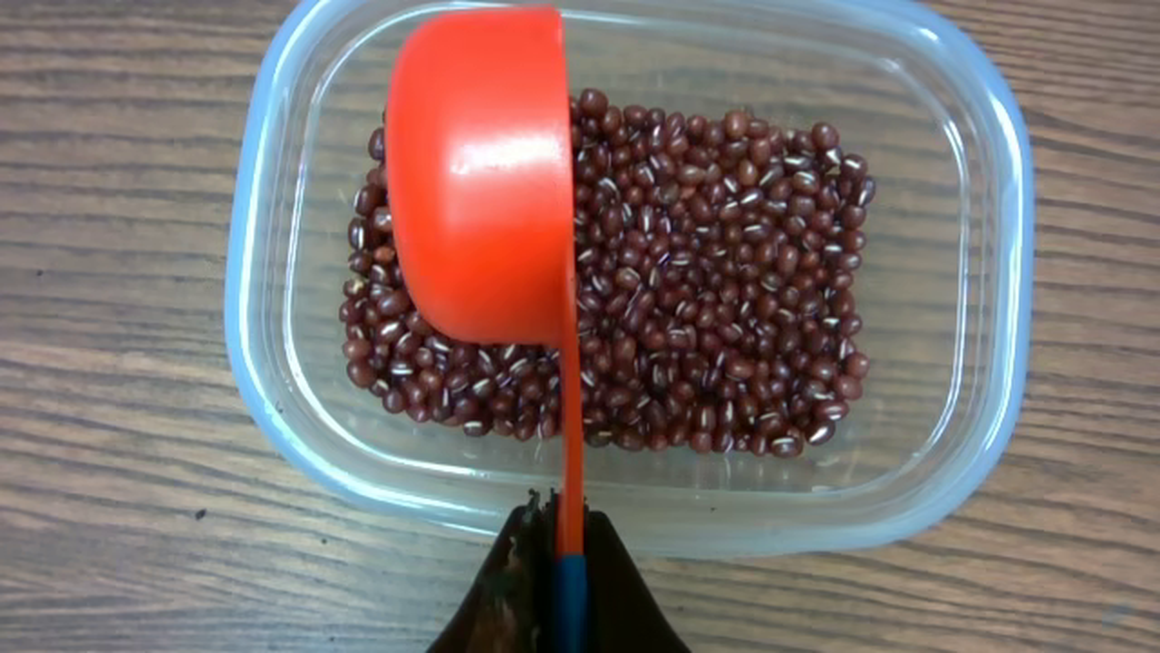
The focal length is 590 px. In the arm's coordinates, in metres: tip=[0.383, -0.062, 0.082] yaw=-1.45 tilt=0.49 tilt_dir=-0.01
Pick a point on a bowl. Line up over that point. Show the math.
Bowl: pixel (867, 66)
Where the gripper would land: (556, 453)
Offset right in the picture ~ 0.103 m
Offset up in the picture ~ 0.128 m
Picture right, in the arm's axes = (cos(yaw), sin(yaw)) = (cos(-1.45), sin(-1.45)) = (0.121, -0.993)
Picture up, in the arm's axes = (-sin(yaw), cos(yaw)) = (0.993, 0.121)
Move = offset right * picture right + offset up * picture up = 0.103 * (0.121, -0.993) + 0.128 * (0.993, 0.121) = (0.140, -0.087) m
Target = tip + move = (0.383, -0.062) + (0.140, -0.087) = (0.523, -0.149) m
Length of the move = sqrt(0.140**2 + (-0.087)**2) = 0.165 m
Lined up to begin with (within 0.02 m)? 0.165 >= 0.02, so no
